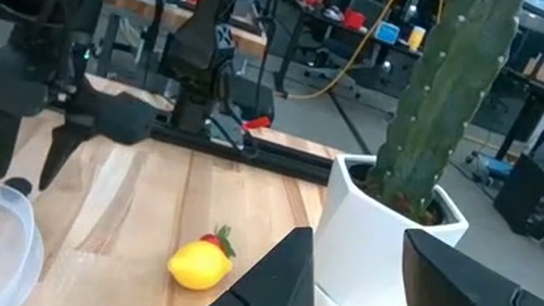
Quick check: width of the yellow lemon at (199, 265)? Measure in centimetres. 4.5
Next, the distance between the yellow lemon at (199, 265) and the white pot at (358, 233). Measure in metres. 0.145
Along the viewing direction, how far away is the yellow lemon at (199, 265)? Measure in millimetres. 430
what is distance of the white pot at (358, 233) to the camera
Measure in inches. 17.4
